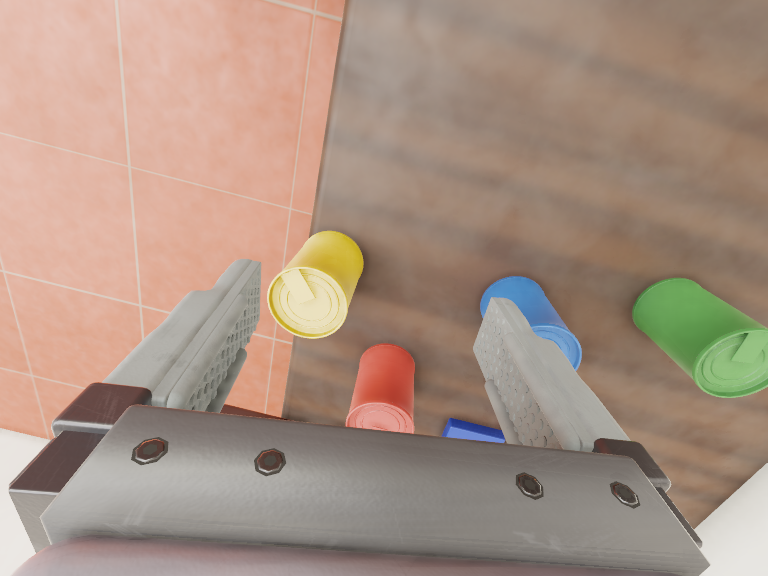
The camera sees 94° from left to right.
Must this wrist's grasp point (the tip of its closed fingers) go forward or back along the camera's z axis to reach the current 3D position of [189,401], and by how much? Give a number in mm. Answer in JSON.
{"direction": "back", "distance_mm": 65}

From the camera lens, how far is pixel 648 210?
0.274 meters

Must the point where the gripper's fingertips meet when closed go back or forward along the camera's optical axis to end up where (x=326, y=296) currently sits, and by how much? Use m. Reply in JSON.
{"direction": "forward", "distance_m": 0.091}

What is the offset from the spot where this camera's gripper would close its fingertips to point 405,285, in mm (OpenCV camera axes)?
(23, -11, 167)

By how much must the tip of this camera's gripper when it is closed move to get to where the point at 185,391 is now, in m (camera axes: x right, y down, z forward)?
(-0.040, 0.014, -0.074)

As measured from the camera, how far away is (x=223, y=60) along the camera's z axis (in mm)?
942

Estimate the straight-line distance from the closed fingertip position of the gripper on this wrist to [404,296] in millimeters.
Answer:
173

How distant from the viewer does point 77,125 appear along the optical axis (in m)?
1.047

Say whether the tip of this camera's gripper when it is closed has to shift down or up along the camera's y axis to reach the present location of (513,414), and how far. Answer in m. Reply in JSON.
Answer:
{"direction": "down", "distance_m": 0.033}

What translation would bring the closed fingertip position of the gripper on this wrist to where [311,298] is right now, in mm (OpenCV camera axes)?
(-45, -1, 90)

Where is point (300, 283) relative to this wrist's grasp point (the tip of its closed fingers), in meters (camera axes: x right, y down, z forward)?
(-0.052, -0.012, 0.086)

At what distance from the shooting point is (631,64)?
0.773 feet

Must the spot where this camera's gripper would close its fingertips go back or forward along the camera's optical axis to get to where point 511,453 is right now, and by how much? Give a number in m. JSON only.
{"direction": "back", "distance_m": 0.087}

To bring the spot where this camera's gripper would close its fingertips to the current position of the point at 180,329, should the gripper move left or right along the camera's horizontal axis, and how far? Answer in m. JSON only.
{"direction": "left", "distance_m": 0.050}

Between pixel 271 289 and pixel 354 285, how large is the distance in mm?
62

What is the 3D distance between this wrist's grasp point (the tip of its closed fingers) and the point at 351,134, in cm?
17.0

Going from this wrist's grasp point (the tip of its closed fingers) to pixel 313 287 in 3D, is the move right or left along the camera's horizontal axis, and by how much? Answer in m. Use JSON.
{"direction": "left", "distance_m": 0.044}

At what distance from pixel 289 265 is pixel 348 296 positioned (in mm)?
45

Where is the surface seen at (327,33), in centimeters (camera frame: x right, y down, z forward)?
(-14.1, -63.6, 89.6)

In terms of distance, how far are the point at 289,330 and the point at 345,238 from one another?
0.091 m
